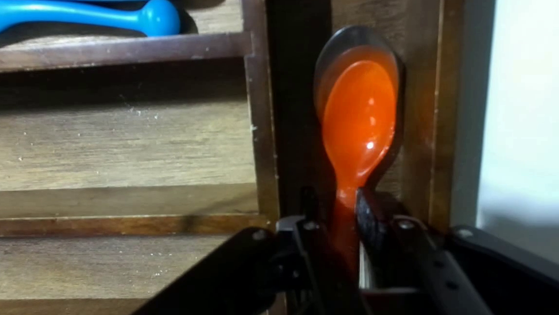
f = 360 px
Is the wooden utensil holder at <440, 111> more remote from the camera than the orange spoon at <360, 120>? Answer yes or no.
no
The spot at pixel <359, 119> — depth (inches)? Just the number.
6.2
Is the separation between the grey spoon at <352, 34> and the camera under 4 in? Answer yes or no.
no
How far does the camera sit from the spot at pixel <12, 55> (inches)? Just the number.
5.4
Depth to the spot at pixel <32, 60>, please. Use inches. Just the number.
5.4
